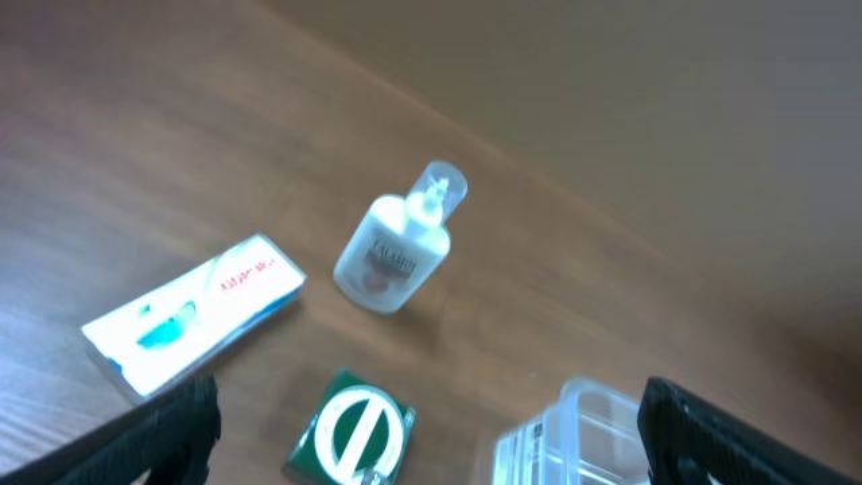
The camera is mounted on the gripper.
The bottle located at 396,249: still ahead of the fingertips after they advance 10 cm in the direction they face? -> Yes.
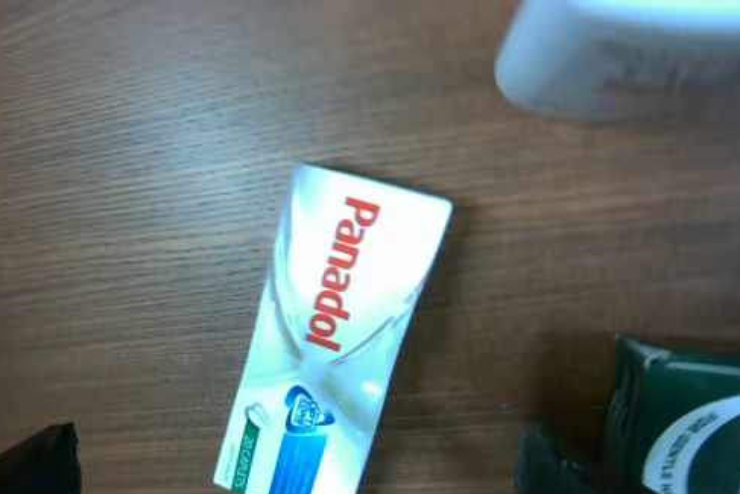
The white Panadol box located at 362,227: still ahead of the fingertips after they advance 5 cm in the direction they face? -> Yes.
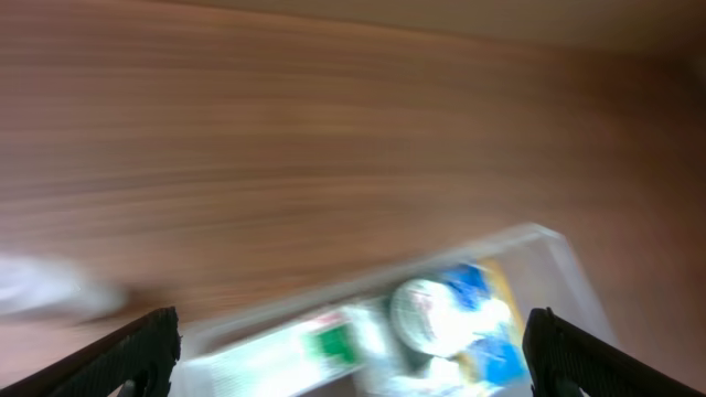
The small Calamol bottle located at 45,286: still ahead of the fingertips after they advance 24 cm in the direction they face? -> No.
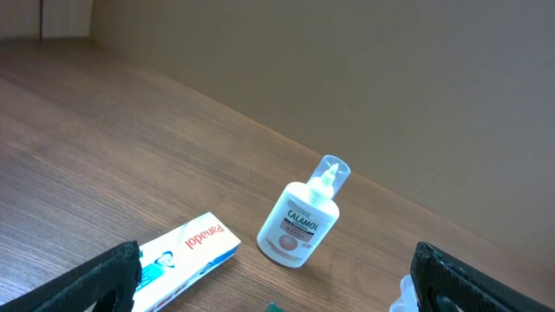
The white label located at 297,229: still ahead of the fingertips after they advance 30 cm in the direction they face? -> No.
